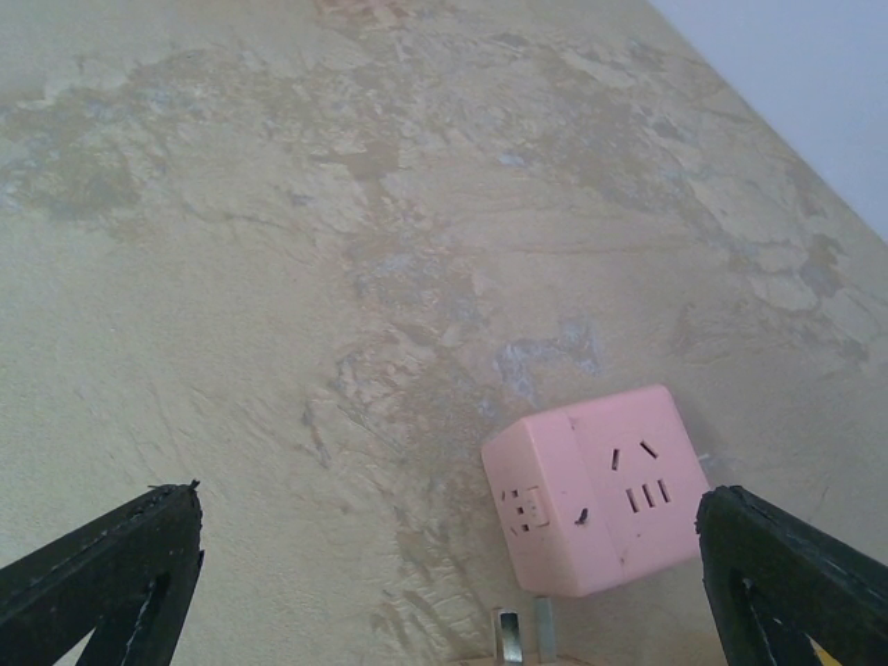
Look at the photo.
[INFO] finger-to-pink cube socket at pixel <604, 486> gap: 0.100m
